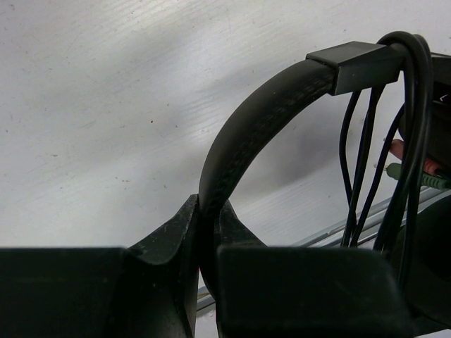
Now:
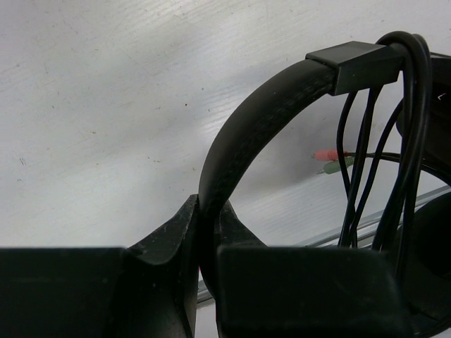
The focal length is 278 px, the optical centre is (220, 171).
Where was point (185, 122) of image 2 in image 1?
[152, 140]
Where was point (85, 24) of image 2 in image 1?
[35, 42]
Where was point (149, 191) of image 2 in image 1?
[119, 211]
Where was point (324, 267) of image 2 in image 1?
on the gripper
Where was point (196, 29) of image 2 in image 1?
[157, 44]
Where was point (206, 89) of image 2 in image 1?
[171, 104]
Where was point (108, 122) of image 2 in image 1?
[70, 143]
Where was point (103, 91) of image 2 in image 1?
[62, 112]
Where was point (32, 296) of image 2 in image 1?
on the gripper
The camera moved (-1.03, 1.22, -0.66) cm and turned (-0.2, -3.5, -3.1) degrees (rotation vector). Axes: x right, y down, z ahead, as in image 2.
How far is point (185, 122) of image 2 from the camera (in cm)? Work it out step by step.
In image 1: (152, 140)
Lens distortion: small
With the camera's turn undone = (152, 140) rotated by (0.2, 3.5, 3.1) degrees = (171, 136)
Parallax in x = 171 - 185 = -14 px
Pixels from centre = 171 - 220 = -49 px
Depth = (focal length * move right - pixels from centre * move ahead) / parallax = (278 * (-1.03) - (-49) * (-0.66)) / (-14) = (-286.34 - 32.34) / (-14) = -318.68 / (-14) = 22.8 cm
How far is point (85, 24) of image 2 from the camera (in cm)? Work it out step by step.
In image 1: (35, 42)
Lens distortion: small
With the camera's turn undone = (35, 42) rotated by (0.2, 3.5, 3.1) degrees = (65, 37)
Parallax in x = 65 - 85 = -20 px
Pixels from centre = 65 - 220 = -155 px
Depth = (focal length * move right - pixels from centre * move ahead) / parallax = (278 * (-1.03) - (-155) * (-0.66)) / (-20) = (-286.34 - 102.3) / (-20) = -388.64 / (-20) = 19.4 cm
